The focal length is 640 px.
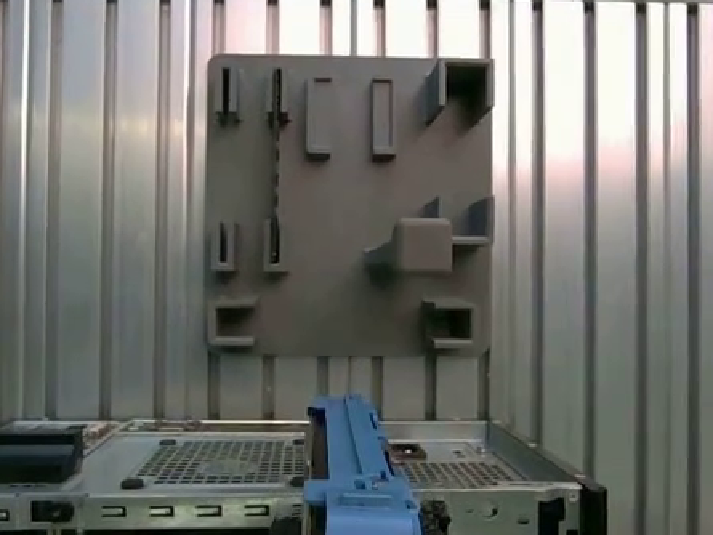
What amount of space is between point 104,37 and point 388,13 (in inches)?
8.26

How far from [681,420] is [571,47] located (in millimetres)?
292

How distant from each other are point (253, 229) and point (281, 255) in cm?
3.4

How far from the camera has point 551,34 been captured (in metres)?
0.488

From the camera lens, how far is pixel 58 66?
0.453m

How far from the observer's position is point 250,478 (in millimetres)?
311

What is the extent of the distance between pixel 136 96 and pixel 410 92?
0.656ft

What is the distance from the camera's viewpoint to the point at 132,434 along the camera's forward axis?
392mm

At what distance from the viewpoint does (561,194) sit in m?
0.483

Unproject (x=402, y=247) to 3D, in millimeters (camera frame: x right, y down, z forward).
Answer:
(23, -10, 323)

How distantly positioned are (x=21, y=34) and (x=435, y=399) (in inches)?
15.93

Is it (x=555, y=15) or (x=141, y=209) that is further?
(x=555, y=15)

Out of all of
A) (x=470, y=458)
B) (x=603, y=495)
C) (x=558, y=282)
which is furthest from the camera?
(x=558, y=282)

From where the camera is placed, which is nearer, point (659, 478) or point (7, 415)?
point (7, 415)

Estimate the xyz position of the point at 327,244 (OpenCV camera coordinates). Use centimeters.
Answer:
(-2.1, -1.6, 45.7)

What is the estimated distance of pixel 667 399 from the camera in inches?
19.02

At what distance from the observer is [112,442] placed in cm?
38.1

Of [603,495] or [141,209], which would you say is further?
[141,209]

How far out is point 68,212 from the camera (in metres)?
0.449

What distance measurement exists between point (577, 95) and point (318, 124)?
198 millimetres

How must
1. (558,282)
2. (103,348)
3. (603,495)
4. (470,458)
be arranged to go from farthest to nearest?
(558,282), (103,348), (470,458), (603,495)

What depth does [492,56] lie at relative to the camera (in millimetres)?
483

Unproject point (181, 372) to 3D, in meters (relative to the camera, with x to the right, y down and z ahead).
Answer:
(-0.127, 0.076, 0.451)
